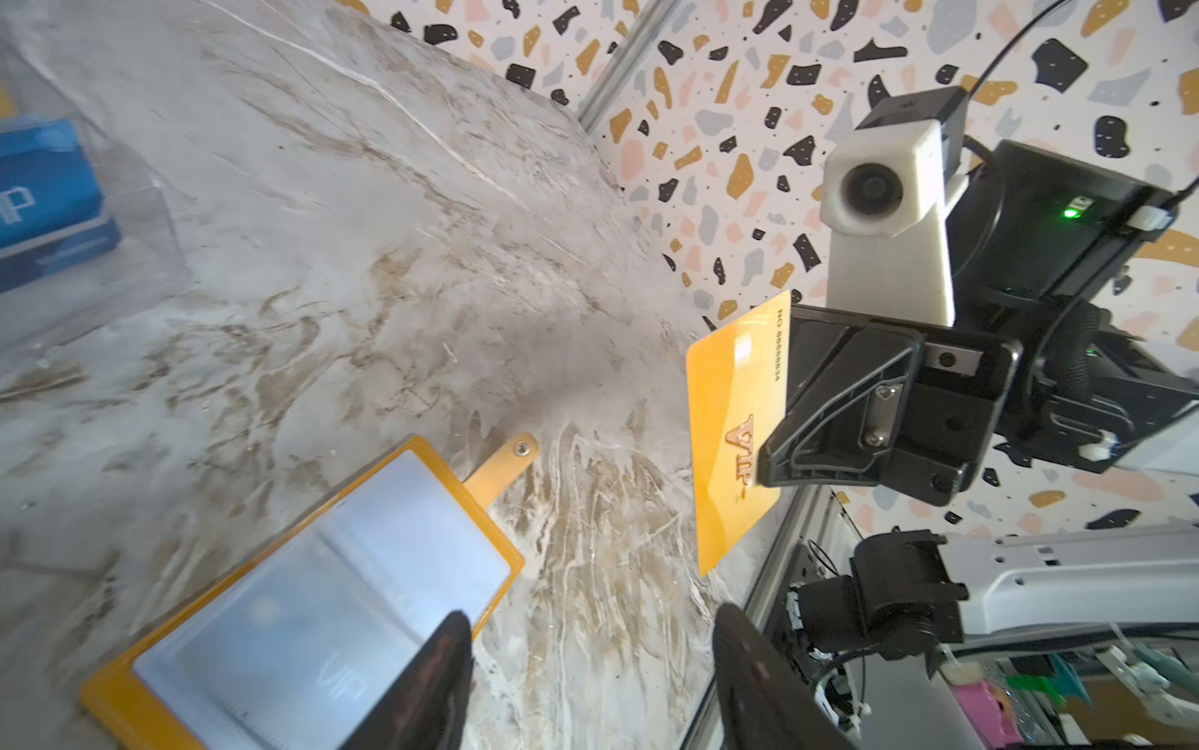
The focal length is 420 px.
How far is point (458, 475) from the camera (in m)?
0.28
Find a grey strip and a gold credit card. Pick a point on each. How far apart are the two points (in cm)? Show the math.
Grey strip: pixel (626, 58), depth ≈ 72.0 cm
Gold credit card: pixel (739, 357), depth ≈ 13.1 cm
Gap across the image ≈ 52.5 cm
Depth gap = 72.0 - 13.1 = 58.9 cm
Straight-line distance = √(gap across the image² + depth gap²) = √(52.5² + 58.9²) = 78.9 cm
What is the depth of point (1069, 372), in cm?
22.1
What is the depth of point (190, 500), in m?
0.19
